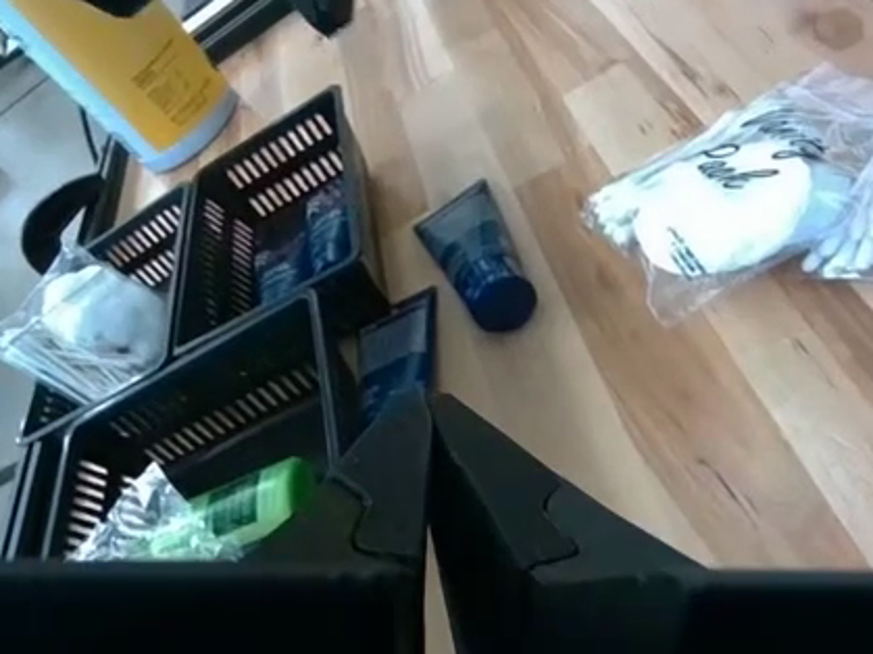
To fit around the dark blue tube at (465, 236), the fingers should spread 0.031 m.
